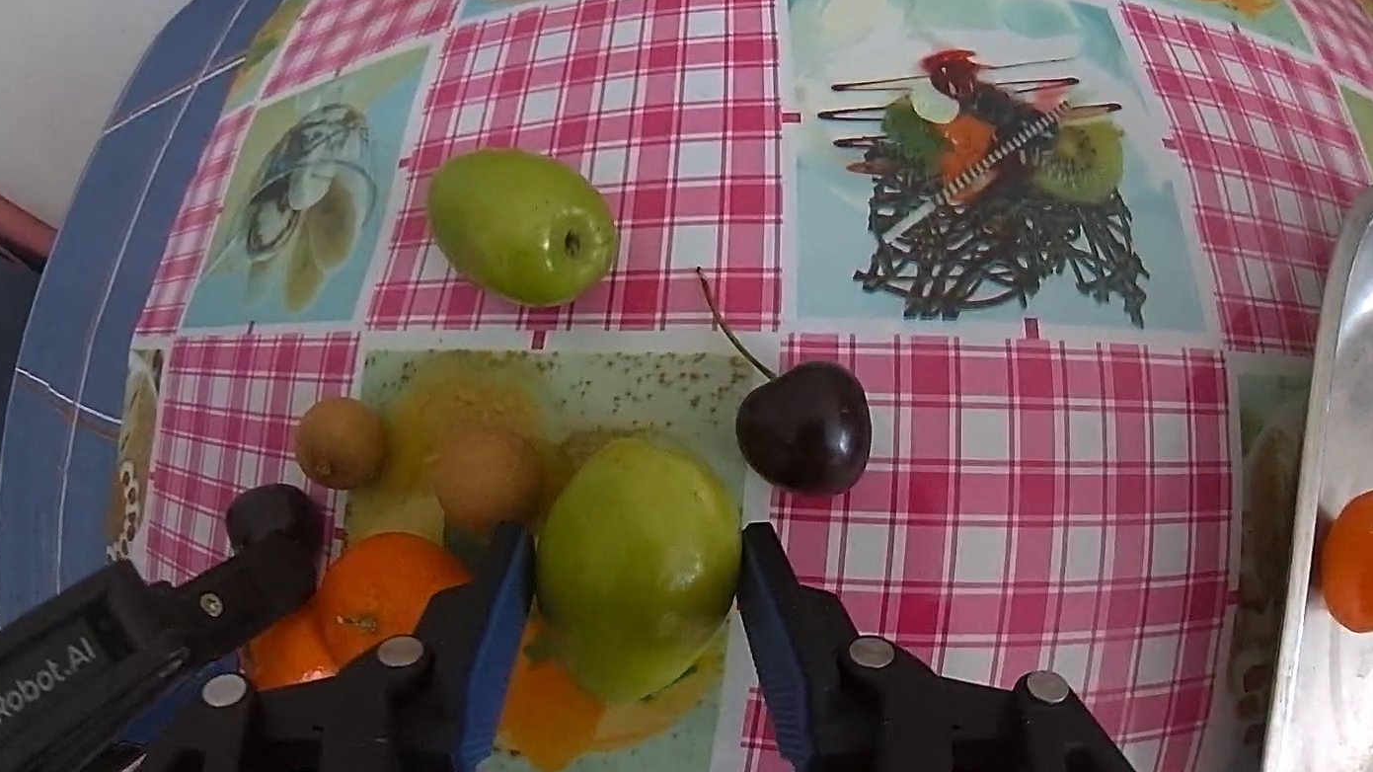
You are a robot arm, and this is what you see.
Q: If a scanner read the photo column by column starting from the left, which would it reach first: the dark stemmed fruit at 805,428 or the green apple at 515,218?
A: The green apple.
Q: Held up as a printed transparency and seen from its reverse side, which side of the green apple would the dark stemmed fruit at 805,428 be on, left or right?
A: Left.
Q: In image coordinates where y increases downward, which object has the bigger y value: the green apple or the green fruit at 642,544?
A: The green fruit.
